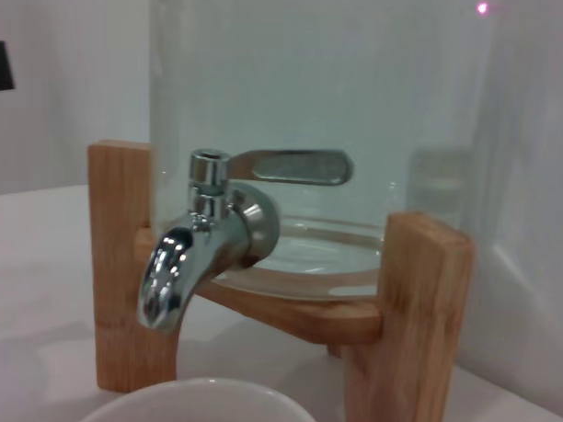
Q: how far apart pixel x=428, y=223 and the faucet near x=199, y=241
(Unit: meters)
A: 0.082 meters.
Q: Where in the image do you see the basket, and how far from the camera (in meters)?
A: This photo doesn't show any basket.
Q: How far is pixel x=534, y=242 from me, looking through this camera? (Unit: meters)
A: 0.335 meters.
Q: Compute the depth of pixel x=484, y=365 in camera coordinates. (Unit: meters)
A: 0.375 meters.
